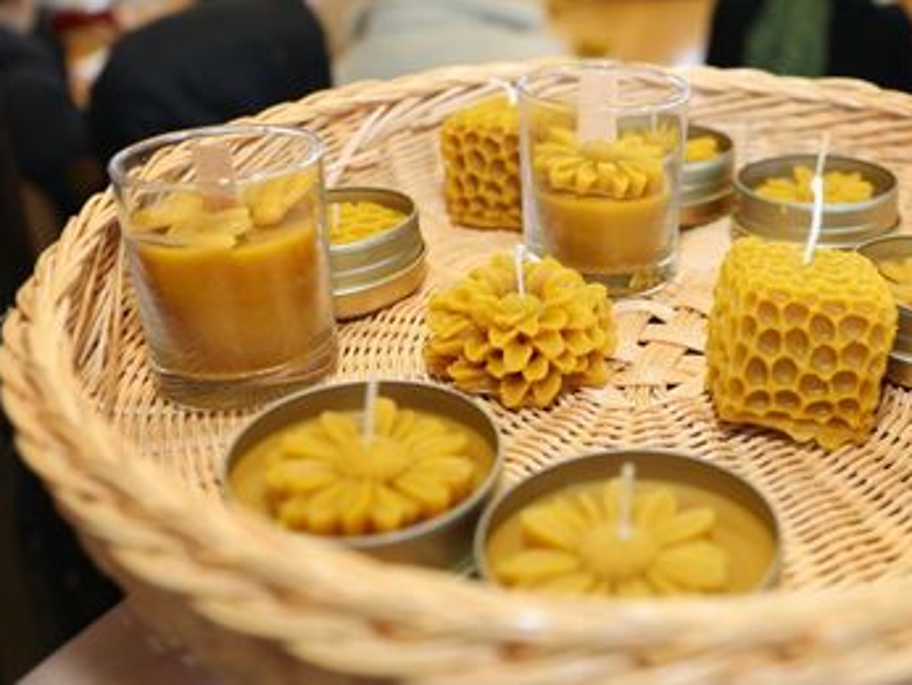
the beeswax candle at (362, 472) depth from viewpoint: 0.360 meters
